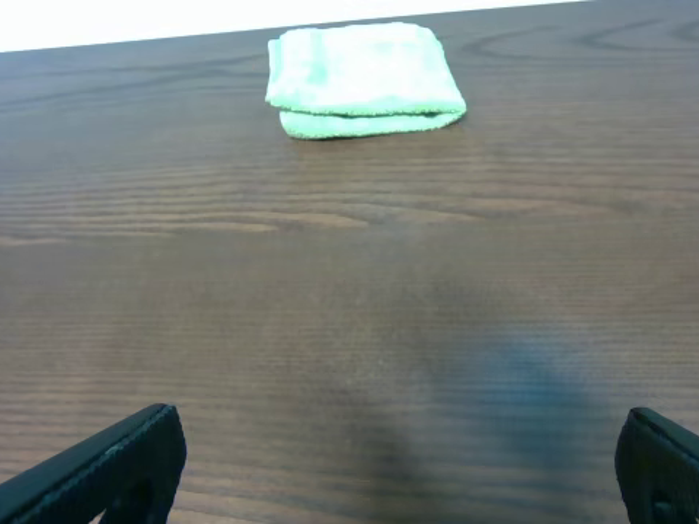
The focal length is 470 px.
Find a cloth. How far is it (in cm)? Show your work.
Pixel: (360, 79)
Endpoints: (269, 87), (449, 73)
Apparent size = sqrt((449 - 269)**2 + (87 - 73)**2) = 181 px
Real size ~ 14.6 cm
Distance = focal length * real size / apparent size = 470 * 14.6 / 181 = 37.9 cm
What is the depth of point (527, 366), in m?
0.237
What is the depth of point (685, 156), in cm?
33.2
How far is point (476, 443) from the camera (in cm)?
21.4
